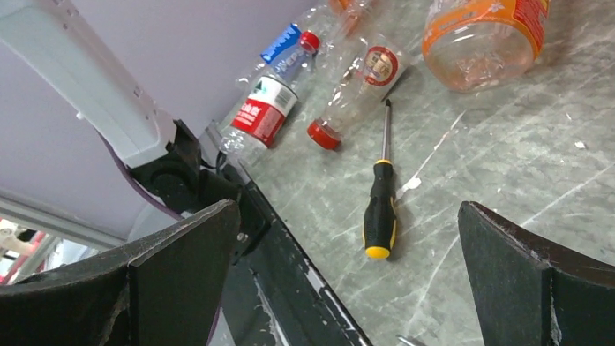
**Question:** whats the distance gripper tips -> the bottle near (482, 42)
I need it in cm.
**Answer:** 23.9 centimeters

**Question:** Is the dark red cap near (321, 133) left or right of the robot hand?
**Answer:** left

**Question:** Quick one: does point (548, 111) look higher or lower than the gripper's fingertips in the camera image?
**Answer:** higher

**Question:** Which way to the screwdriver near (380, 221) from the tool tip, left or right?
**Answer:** right

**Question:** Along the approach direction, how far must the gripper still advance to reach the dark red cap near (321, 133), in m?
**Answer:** 0.234 meters

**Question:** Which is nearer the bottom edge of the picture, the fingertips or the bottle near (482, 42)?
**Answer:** the fingertips

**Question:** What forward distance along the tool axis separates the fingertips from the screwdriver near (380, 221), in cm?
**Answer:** 9.4 centimeters

